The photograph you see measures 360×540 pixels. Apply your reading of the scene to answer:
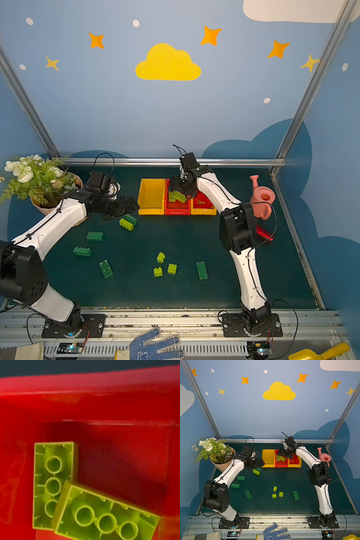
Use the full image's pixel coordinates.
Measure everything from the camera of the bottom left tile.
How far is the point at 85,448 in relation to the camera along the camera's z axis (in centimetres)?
18.4

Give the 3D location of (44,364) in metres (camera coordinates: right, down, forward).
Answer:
(-0.042, -0.070, 0.202)

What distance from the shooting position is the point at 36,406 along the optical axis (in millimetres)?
145

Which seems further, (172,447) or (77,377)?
(172,447)

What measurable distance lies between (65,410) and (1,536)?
0.088 m

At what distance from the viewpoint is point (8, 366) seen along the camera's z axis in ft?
0.685

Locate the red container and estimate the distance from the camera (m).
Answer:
[94, 378], 0.119 m

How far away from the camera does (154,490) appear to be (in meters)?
0.174

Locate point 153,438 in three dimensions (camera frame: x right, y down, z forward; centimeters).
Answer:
(4.2, -0.7, 17.7)

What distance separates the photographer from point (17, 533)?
0.506ft

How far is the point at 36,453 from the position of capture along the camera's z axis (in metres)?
0.164

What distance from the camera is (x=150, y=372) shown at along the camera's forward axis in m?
0.114

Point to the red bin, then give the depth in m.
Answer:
(10, 534), 0.145 m

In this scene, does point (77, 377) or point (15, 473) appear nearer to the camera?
point (77, 377)

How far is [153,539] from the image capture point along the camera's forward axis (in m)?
0.171

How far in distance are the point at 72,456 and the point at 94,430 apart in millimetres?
34

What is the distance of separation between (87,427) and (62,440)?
0.022 m

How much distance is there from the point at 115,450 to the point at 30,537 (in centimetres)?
9.5

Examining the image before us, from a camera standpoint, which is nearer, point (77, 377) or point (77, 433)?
point (77, 377)
